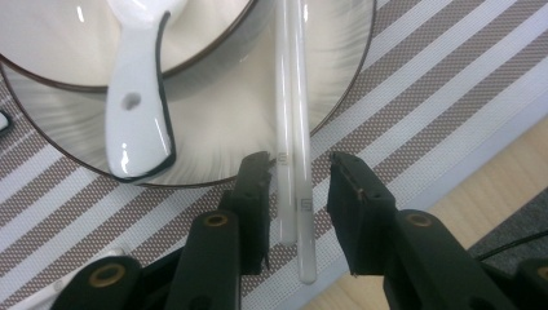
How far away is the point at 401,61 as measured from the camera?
0.16m

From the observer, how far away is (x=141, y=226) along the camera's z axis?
0.508 ft

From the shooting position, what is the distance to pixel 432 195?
0.15 meters

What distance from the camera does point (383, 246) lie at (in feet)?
0.24

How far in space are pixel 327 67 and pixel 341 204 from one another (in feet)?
0.27

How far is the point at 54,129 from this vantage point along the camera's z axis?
0.13 meters

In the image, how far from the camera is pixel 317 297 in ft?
0.55

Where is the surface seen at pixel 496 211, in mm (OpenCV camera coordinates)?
(134, 34, 168)

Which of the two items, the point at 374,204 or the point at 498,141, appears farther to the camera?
the point at 498,141

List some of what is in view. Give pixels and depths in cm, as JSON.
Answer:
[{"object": "small white plate", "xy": [213, 149], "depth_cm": 14.5}, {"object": "white spoon", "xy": [136, 110], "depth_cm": 7.3}, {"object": "bowl", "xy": [63, 39], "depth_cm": 12.3}]

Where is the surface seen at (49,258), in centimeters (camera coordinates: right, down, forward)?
(-12.5, 5.8, 15.5)

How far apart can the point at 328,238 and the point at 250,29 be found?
0.363 feet

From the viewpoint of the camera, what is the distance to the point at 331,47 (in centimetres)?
14.4

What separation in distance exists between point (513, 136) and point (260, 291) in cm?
16.2

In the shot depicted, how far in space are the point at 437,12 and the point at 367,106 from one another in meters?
0.07

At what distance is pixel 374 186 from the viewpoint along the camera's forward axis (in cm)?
7.7

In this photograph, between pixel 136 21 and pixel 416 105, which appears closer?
pixel 136 21
